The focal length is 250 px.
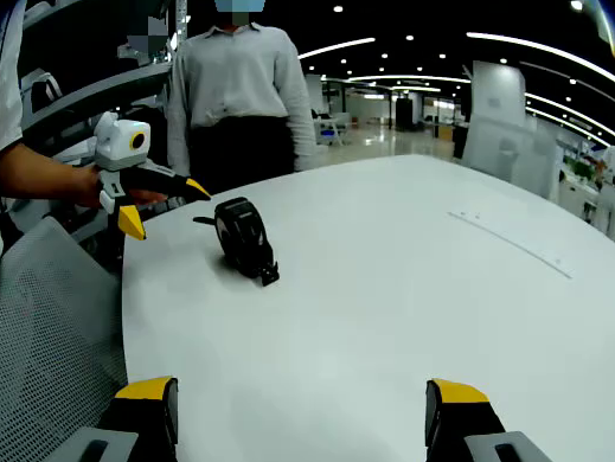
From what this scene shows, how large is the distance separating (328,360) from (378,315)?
0.229 ft

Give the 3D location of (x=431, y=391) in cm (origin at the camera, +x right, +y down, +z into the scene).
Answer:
(5.8, 7.1, 8.7)

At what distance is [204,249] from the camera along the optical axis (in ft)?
1.25

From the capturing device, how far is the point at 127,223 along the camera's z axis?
0.26 metres

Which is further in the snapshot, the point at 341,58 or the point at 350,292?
the point at 341,58

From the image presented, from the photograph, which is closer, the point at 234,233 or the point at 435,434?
the point at 435,434

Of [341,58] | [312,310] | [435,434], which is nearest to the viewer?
[435,434]

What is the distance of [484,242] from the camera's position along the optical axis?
32.9 cm

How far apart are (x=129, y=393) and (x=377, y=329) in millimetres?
201

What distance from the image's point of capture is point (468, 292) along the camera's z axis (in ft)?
0.79

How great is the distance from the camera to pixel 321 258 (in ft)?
1.08

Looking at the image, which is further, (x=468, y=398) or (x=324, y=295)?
(x=324, y=295)

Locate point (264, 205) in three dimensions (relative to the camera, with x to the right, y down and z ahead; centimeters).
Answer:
(-9.1, -5.5, 53.4)

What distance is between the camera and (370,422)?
13.5cm

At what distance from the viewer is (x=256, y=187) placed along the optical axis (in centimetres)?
66.5

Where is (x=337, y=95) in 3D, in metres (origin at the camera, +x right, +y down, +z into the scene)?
(0.712, -3.281, 5.395)

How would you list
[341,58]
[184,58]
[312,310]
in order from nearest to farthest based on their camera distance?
[312,310]
[184,58]
[341,58]

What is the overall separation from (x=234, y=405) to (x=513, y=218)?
1.901 feet

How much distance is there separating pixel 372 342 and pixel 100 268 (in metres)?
0.40

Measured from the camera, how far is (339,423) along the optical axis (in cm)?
13.6

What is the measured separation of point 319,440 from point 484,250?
336mm

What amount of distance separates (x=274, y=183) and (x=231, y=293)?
0.46 meters

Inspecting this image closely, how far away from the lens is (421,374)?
16.4 centimetres
